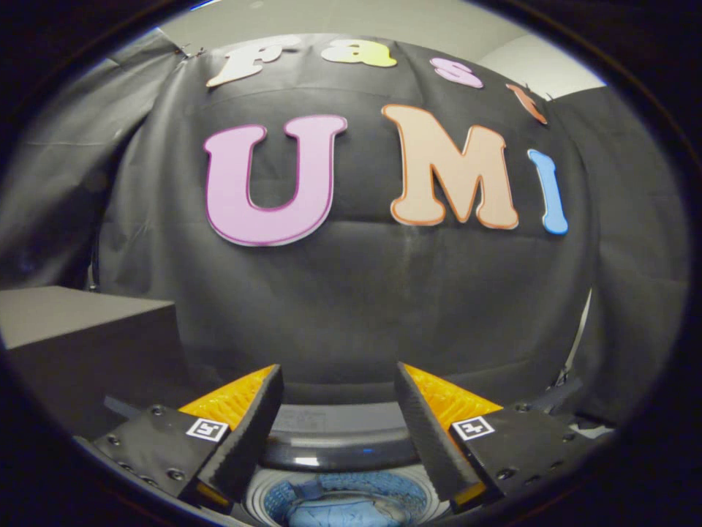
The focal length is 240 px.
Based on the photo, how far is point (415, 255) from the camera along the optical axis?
1.192 feet

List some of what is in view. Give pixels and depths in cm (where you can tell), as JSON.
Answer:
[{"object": "washer", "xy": [340, 446]}, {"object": "dark grey box", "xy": [84, 344]}, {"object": "black cloth wall", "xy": [384, 293], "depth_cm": 35.9}]

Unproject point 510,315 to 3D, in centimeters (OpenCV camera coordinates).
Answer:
(31.5, 11.3, 38.4)

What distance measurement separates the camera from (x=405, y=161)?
36.0 centimetres

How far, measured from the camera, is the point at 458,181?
0.374 meters

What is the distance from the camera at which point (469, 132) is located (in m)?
0.381

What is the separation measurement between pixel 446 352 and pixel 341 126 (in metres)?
0.481

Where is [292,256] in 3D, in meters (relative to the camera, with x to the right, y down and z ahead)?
(-0.087, -0.012, 0.346)

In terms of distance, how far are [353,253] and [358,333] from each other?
5.53 inches

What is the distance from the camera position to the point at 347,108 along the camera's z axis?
35.1cm

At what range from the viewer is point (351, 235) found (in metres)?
0.353

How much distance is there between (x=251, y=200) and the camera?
339mm

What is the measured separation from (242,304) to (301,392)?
7.77 inches

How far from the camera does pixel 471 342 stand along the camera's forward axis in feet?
1.231

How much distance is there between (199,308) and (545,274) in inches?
26.68
